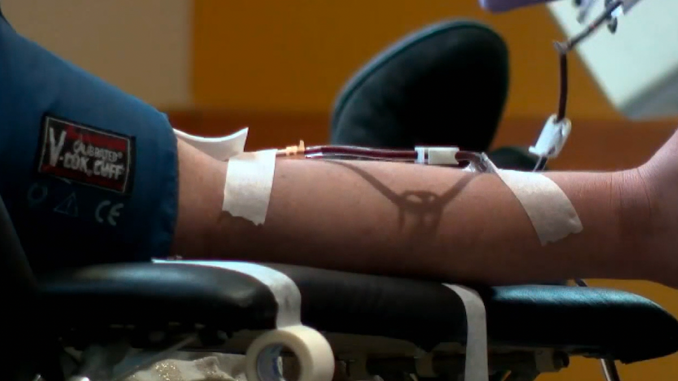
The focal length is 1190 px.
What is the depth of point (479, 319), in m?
0.654
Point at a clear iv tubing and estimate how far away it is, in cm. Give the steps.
Position in the image: (378, 154)
Edge pixels: (278, 150), (486, 162)
Size in the image = √((486 - 278)² + (162 - 150)²) = 208 px
Real size ≈ 13.1 cm
Distance from the camera = focal length · real size / size in the image = 1190 · 13.1 / 208 = 74.9 cm
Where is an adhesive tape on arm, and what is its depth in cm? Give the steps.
Position in the image: (543, 205)
Edge pixels: (504, 169), (570, 233)
Size in the image = √((570 - 504)² + (233 - 169)²) = 92 px
Real size ≈ 5.6 cm
Distance from the camera = focal length · real size / size in the image = 1190 · 5.6 / 92 = 72.4 cm
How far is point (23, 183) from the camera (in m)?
0.638
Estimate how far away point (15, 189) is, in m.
0.639
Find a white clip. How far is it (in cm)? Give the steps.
Position in the image: (437, 155)
Edge pixels: (417, 154), (456, 157)
Size in the image = √((456 - 417)² + (157 - 154)²) = 39 px
Real size ≈ 2.4 cm
Distance from the camera = focal length · real size / size in the image = 1190 · 2.4 / 39 = 73.2 cm
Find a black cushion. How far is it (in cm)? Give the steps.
Position in the image: (427, 91)
Edge pixels: (332, 126), (507, 62)
Size in the image = √((507 - 332)² + (126 - 62)²) = 186 px
Real size ≈ 14.9 cm
Distance from the camera = focal length · real size / size in the image = 1190 · 14.9 / 186 = 95.3 cm
